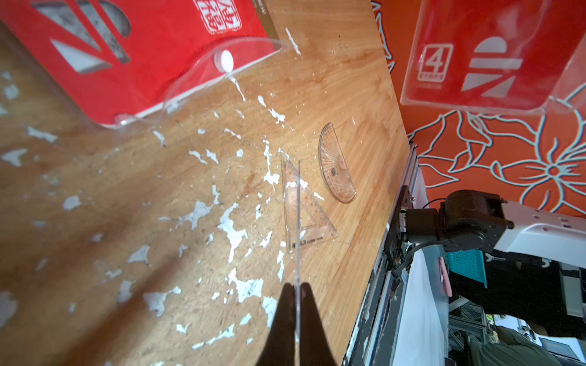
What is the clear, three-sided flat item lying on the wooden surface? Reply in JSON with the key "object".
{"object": "set square"}
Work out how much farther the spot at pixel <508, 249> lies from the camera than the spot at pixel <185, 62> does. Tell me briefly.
Just about 201 millimeters.
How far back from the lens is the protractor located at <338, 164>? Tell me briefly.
The camera is 256 millimeters from the protractor located at <338, 164>.
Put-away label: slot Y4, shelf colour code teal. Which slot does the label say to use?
The label says to use slot Y4.
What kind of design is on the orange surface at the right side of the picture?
It has a pale outline drawing of flowers and curling lines.
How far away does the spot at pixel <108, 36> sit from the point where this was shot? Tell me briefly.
About 89 millimeters.
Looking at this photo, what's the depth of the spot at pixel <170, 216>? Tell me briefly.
About 112 millimeters from the camera.
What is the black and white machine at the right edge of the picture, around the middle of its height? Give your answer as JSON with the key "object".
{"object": "robot arm"}
